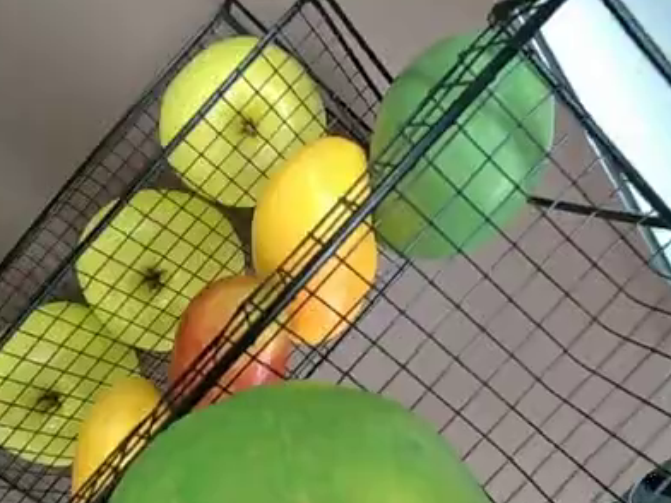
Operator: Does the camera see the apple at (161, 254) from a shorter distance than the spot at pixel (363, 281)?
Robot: no
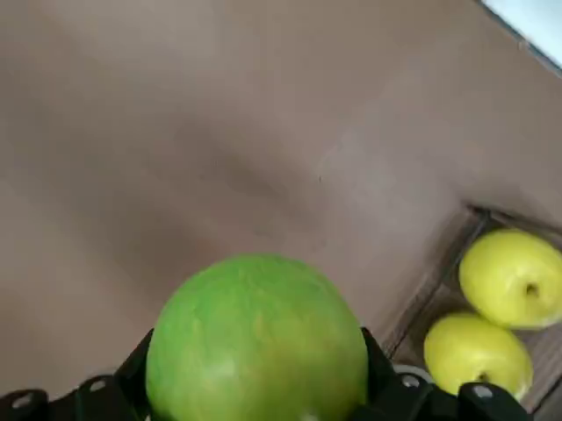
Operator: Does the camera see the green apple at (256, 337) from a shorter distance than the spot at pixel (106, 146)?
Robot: yes
